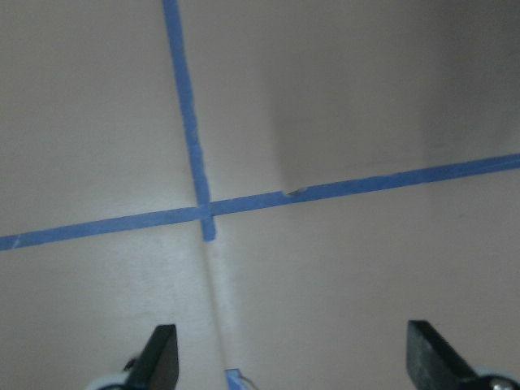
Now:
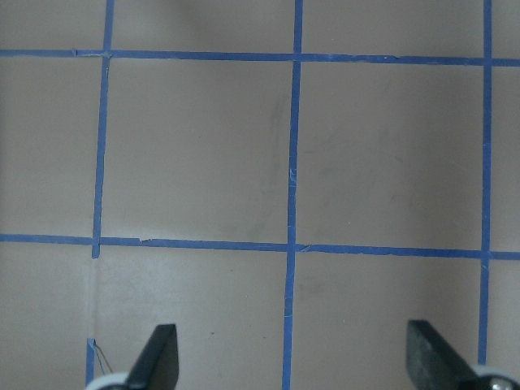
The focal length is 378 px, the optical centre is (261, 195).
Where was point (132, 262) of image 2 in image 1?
[279, 236]
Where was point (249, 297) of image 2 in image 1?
[497, 256]
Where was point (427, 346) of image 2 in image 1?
on the gripper
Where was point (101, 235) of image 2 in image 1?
[213, 199]
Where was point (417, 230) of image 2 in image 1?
out of view
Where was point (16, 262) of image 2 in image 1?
[76, 274]
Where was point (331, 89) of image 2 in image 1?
out of view
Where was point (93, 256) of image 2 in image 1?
[207, 238]
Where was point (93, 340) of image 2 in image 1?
[235, 370]
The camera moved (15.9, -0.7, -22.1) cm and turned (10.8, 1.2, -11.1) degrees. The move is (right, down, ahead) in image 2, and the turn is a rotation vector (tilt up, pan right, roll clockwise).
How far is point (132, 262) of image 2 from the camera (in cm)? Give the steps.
Match in image 1: (279, 236)
Lens distortion: small
Corrected for the turn = (279, 236) rotated by (-10.8, -1.2, 11.1) degrees = (256, 312)
Disparity in x = 256 − 132 = 124 px
Pixels from centre = 256 − 261 = -5 px
Depth = (focal length × move right − pixels from centre × move ahead) / disparity = (378 × 15.9 − (-5) × (-22.1)) / 124 = (6010.2 − 110.5) / 124 = 5899.7 / 124 = 47.6 cm
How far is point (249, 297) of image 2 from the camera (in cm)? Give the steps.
Match in image 1: (497, 256)
Lens distortion: small
Corrected for the turn = (497, 256) rotated by (-10.8, -1.2, 11.1) degrees = (476, 378)
Disparity in x = 476 − 249 = 227 px
Pixels from centre = 476 − 261 = 215 px
Depth = (focal length × move right − pixels from centre × move ahead) / disparity = (378 × 15.9 − 215 × (-22.1)) / 227 = (6010.2 − (-4751.5)) / 227 = 10761.7 / 227 = 47.4 cm
